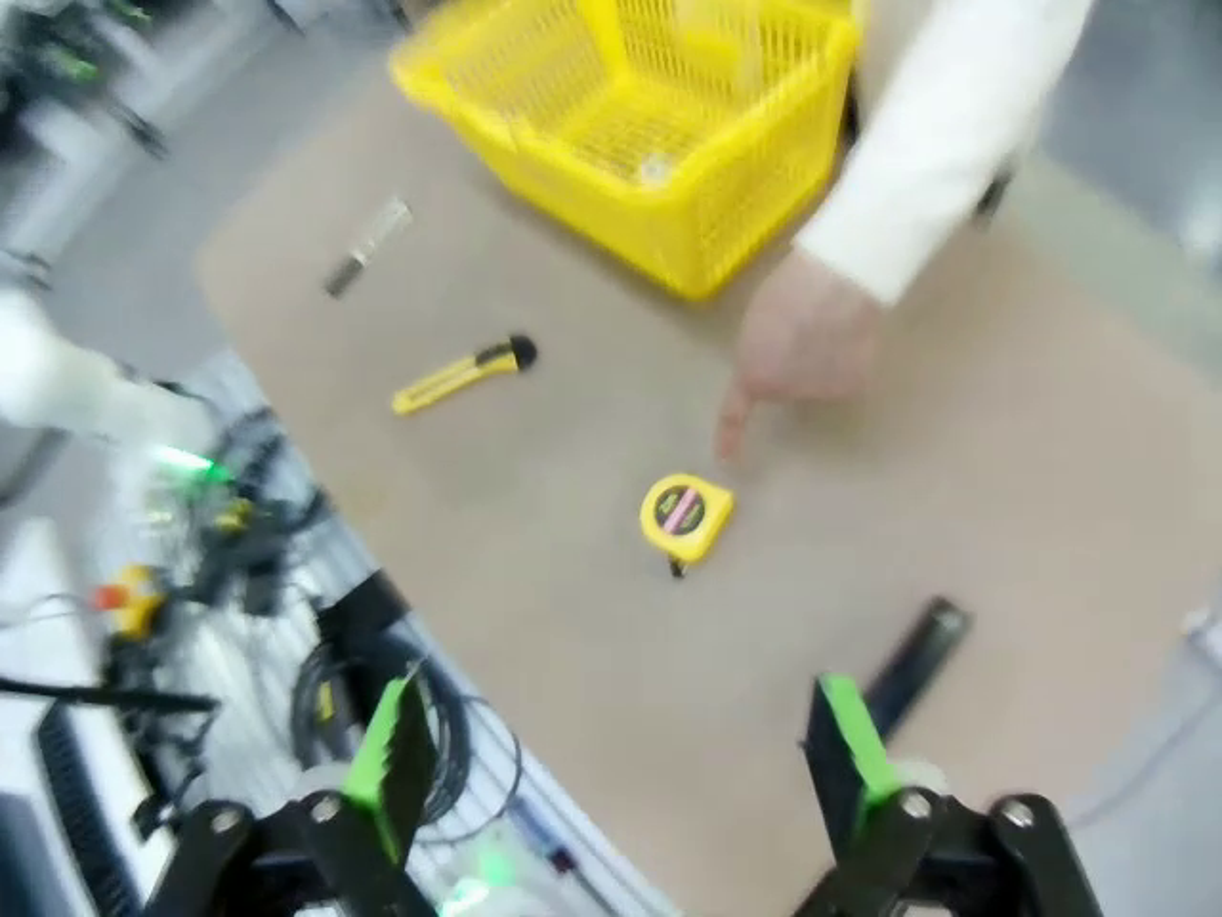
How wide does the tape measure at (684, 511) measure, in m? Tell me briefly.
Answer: The tape measure at (684, 511) is roughly 0.059 m across.
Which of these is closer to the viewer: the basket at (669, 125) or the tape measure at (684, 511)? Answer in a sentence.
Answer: Comparing the basket at (669, 125) and the tape measure at (684, 511), the smaller distance from the camera belongs to the tape measure.
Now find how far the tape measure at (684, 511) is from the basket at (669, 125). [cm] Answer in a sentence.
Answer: A straight line from the basket at (669, 125) to the tape measure at (684, 511) would be 42.2 cm long.
